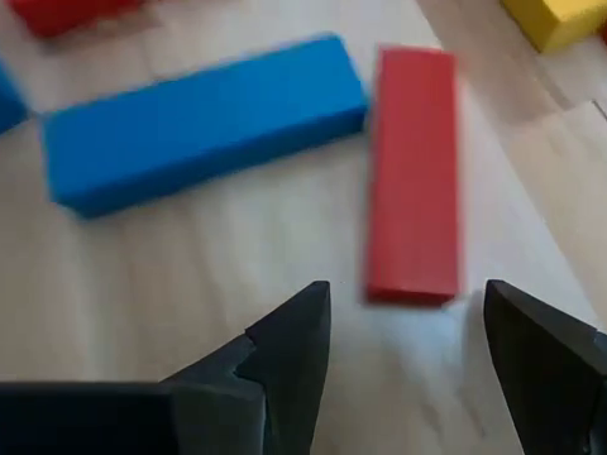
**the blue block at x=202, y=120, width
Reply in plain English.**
About 3.1 cm.

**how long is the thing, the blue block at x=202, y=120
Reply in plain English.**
Roughly 9.1 cm.

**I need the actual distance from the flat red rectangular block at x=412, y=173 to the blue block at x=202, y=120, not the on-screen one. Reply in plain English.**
I'd say 6.2 cm.

